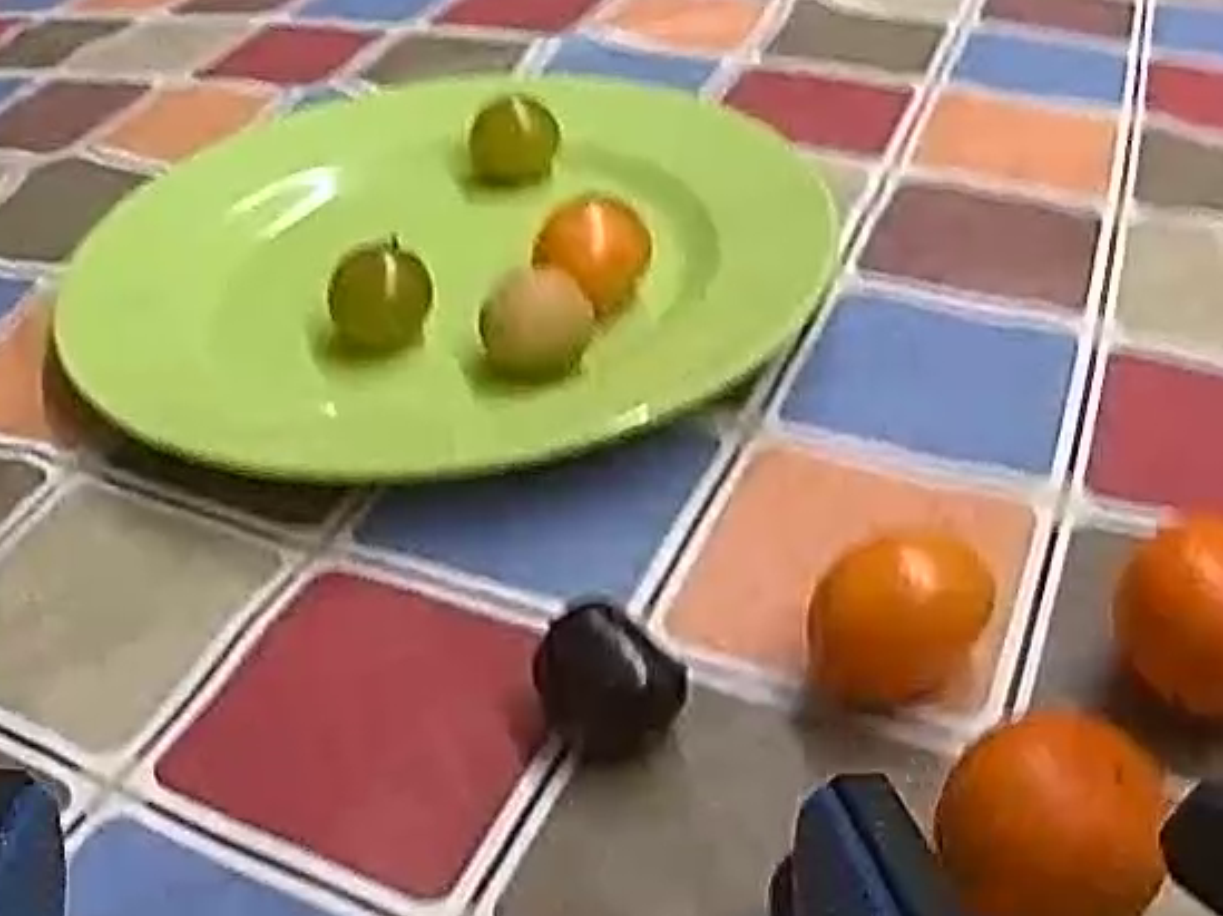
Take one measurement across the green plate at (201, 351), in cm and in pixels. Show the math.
Real size ≈ 21.7 cm
Opposite edges: (55, 328), (837, 230)
Size in the image = √((837 − 55)² + (328 − 230)²) = 788 px
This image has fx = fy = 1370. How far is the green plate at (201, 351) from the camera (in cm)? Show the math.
Depth = focal length × real size ÷ size in the image = 1370 × 21.7 ÷ 788 = 37.7 cm
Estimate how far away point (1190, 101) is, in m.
0.448
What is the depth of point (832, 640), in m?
0.242
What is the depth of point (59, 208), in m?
0.482
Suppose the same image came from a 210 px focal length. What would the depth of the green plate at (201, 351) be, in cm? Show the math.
Depth = focal length × real size ÷ size in the image = 210 × 21.7 ÷ 788 = 5.8 cm
